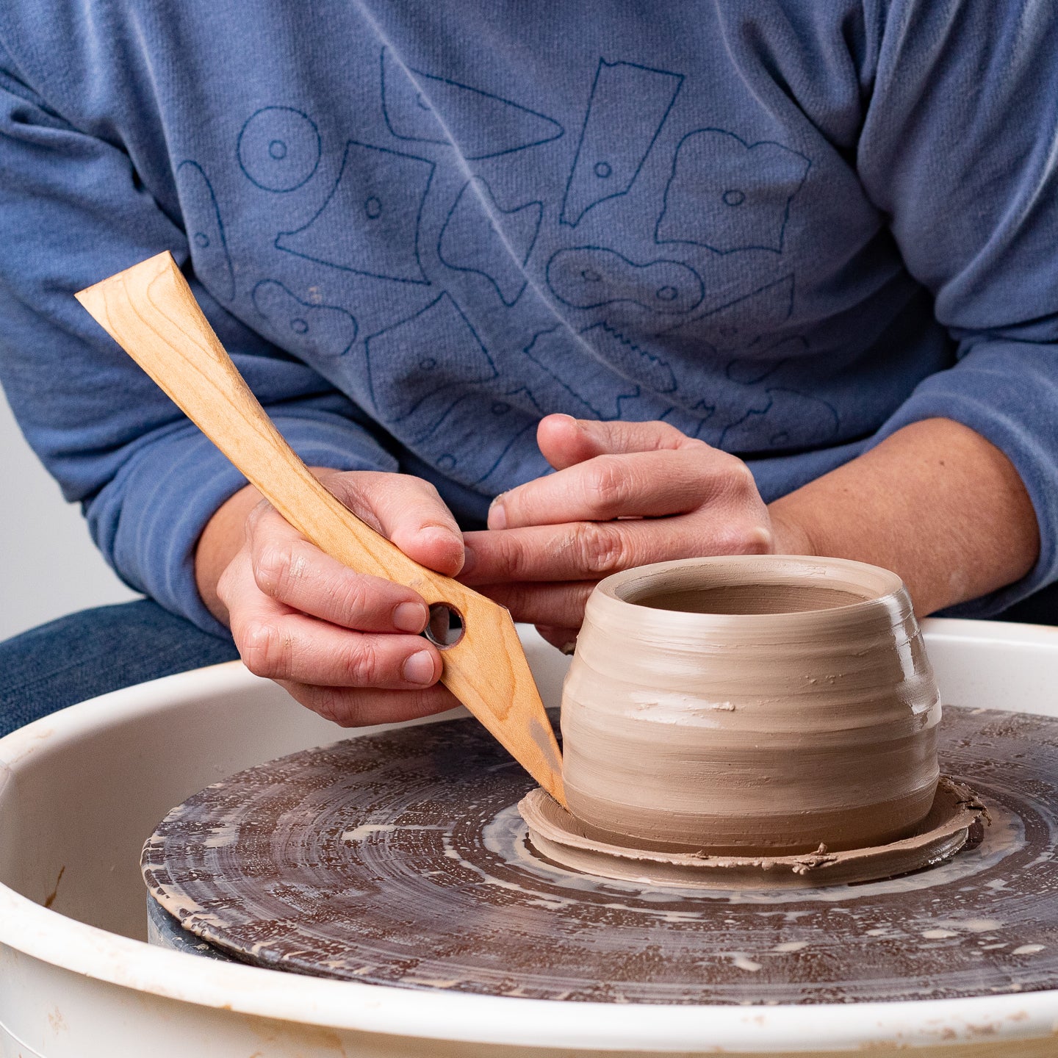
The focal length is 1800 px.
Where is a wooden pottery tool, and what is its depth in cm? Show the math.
Position in the image: (313, 510)
Endpoints: (110, 278), (563, 802)
Size in pixels = √((563 - 110)² + (802 - 278)²) = 693 px
True size ≈ 22.4 cm
Distance = focal length × true size / size in pixels = 1800 × 22.4 / 693 = 58.2 cm
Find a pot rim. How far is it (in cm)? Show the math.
Position in the image: (764, 570)
Endpoints: (596, 586), (904, 586)
Size in pixels = 904 - 596 = 308 px
True size ≈ 9.4 cm
Distance = focal length × true size / size in pixels = 1800 × 9.4 / 308 = 54.9 cm
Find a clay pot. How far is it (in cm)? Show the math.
Position in the image: (752, 708)
Endpoints: (562, 704), (940, 708)
Size in pixels = √((940 - 562)² + (708 - 704)²) = 378 px
True size ≈ 10.6 cm
Distance = focal length × true size / size in pixels = 1800 × 10.6 / 378 = 50.5 cm
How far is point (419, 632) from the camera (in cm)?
57.2
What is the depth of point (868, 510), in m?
0.75
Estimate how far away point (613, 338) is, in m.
0.83
